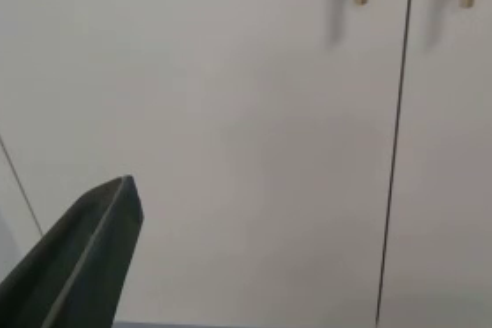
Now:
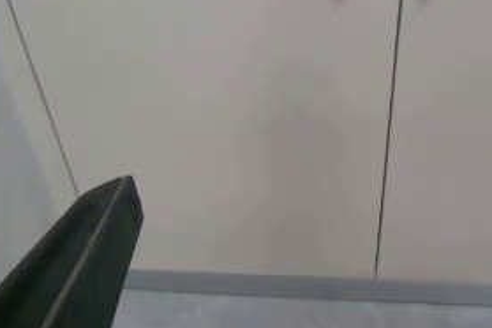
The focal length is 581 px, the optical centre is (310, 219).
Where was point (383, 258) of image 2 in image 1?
[385, 311]
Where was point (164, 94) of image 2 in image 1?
[138, 143]
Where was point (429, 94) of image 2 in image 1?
[437, 144]
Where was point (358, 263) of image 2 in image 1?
[359, 316]
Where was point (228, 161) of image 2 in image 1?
[211, 213]
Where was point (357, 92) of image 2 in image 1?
[355, 141]
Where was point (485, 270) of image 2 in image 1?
out of view
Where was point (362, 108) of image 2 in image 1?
[361, 158]
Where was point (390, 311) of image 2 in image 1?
out of view
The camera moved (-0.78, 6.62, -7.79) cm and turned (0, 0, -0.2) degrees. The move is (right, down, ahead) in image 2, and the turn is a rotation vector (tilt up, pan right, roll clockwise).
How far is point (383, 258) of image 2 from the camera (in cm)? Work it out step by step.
In image 1: (385, 311)
Lens distortion: small
Without the rotation = (385, 311) rotated by (0, 0, 0.2) degrees = (385, 311)
Parallax in y = 311 − 258 = 53 px
Pixels from centre = 311 − 219 = 92 px
Depth = (focal length × move down − pixels from centre × move ahead) / parallax = (581 × 6.62 − 92 × (-7.79)) / 53 = (3846.22 − (-716.68)) / 53 = 4562.9 / 53 = 86.1 cm
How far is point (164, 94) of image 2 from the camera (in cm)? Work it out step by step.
In image 1: (138, 143)
Lens distortion: small
Without the rotation = (138, 143) rotated by (0, 0, 0.2) degrees = (138, 142)
Parallax in y = 142 − 94 = 48 px
Pixels from centre = 142 − 219 = -77 px
Depth = (focal length × move down − pixels from centre × move ahead) / parallax = (581 × 6.62 − (-77) × (-7.79)) / 48 = (3846.22 − 599.83) / 48 = 3246.39 / 48 = 67.6 cm
